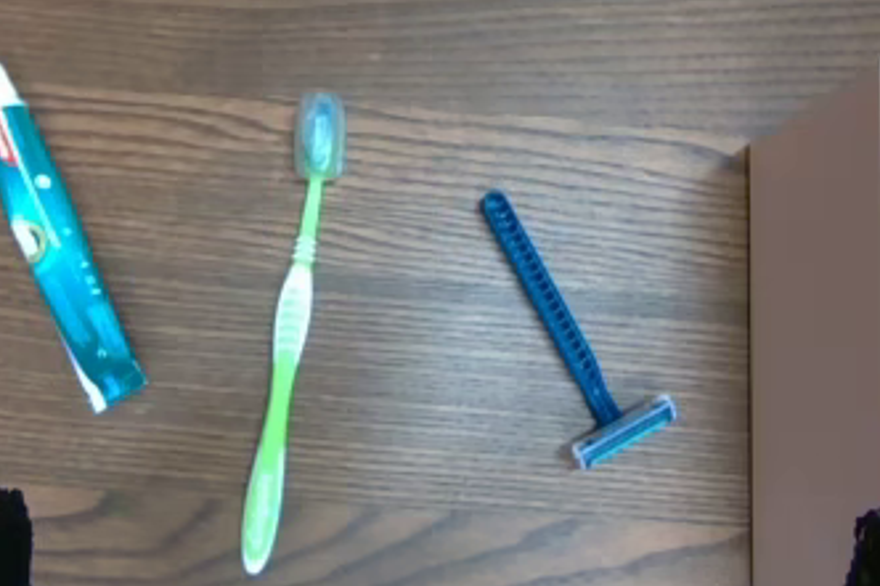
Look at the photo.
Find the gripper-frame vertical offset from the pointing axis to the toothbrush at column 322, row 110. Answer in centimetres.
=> down 3.3
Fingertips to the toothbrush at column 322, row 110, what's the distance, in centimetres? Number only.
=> 26.0
